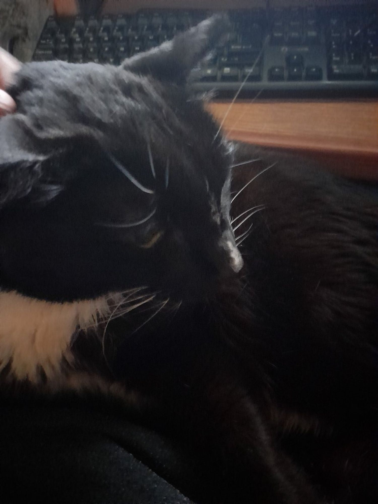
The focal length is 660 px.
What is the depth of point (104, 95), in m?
0.553
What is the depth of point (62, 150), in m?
0.513
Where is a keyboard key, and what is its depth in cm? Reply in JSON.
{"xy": [347, 71], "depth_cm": 71.2}
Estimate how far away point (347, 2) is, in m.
0.742
